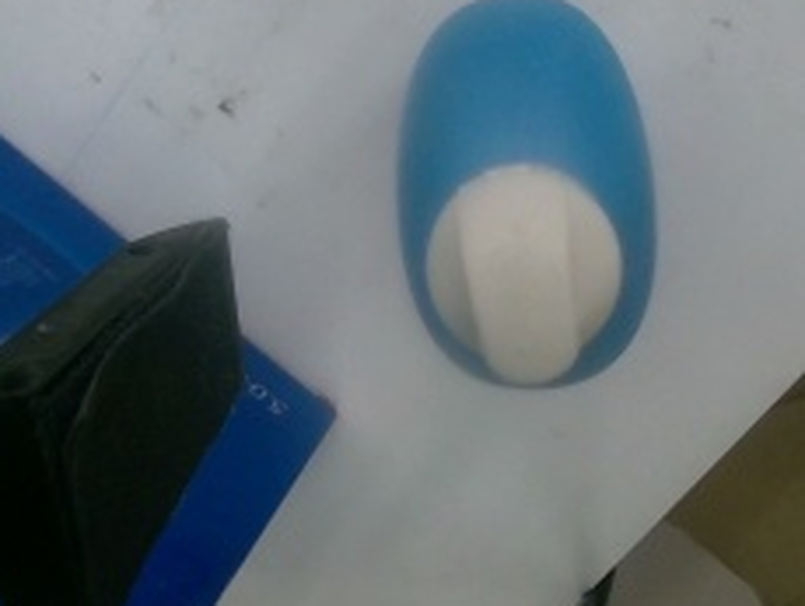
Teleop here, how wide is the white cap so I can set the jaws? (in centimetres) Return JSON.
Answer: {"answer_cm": 3.2}
